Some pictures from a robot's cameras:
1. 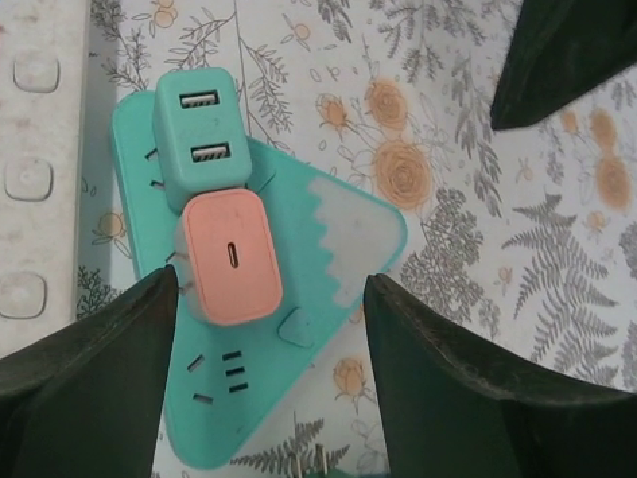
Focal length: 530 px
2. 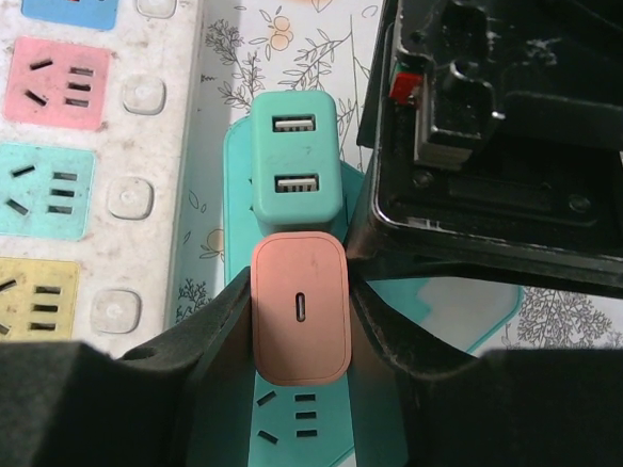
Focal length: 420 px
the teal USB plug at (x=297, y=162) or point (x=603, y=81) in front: point (x=603, y=81)
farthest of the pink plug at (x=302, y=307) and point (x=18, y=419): the pink plug at (x=302, y=307)
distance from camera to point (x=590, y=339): 22.9 cm
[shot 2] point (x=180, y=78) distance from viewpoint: 16.6 cm
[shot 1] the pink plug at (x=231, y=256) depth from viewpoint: 16.9 cm
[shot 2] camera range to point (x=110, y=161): 15.7 cm
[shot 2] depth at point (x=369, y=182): 8.8 cm
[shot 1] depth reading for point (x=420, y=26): 33.4 cm
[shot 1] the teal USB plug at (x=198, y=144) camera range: 16.5 cm
